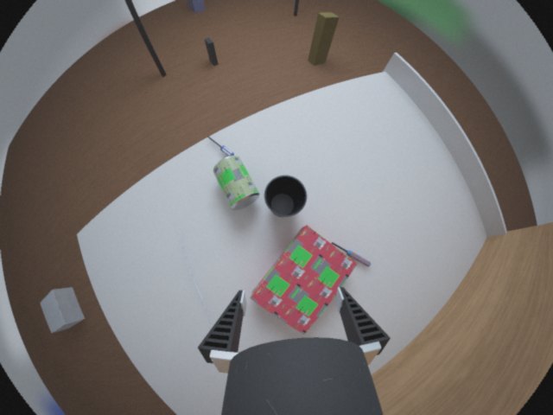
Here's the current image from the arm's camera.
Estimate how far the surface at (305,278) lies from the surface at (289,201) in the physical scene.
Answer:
192mm
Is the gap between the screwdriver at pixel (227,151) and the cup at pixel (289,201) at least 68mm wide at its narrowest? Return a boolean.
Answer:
true
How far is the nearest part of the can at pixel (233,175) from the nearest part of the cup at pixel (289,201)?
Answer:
20mm
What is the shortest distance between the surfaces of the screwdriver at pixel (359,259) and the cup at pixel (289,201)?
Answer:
120mm
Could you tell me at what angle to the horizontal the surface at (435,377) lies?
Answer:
90 degrees
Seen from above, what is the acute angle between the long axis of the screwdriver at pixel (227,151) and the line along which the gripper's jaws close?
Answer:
40 degrees
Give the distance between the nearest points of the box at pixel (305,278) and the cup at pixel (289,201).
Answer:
33mm
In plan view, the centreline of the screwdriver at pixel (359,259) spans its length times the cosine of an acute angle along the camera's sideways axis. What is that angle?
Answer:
30 degrees
